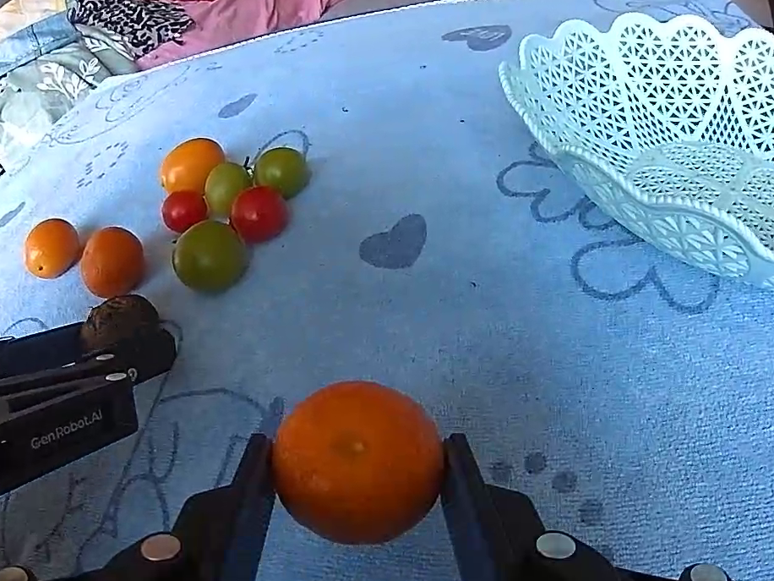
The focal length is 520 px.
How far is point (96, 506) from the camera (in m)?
0.183
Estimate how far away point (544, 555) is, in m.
0.072
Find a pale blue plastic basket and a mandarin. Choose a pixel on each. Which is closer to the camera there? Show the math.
Pale blue plastic basket: at (732, 145), depth: about 21.5 cm
Mandarin: at (357, 459), depth: about 10.5 cm
Compare the depths: 10.5 < 21.5
Closer: mandarin
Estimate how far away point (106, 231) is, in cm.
26.1
